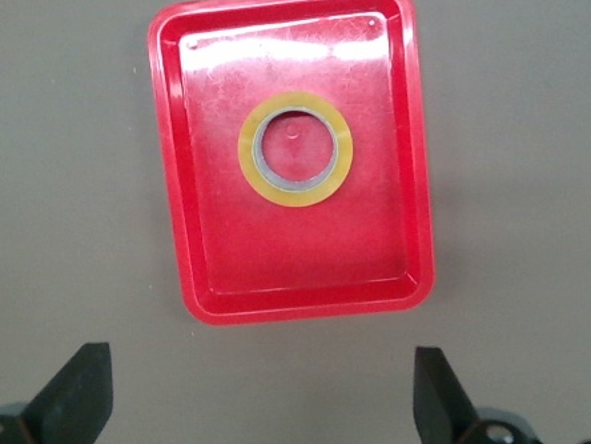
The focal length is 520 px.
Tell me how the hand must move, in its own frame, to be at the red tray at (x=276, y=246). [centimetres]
left: 1.3 cm / down: 6.7 cm / forward: 39.4 cm

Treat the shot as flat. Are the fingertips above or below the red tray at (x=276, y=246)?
below

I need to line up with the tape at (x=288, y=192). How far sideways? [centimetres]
right: 0.1 cm

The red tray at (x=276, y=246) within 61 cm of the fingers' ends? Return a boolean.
true

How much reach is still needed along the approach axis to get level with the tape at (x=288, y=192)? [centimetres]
34.3 cm

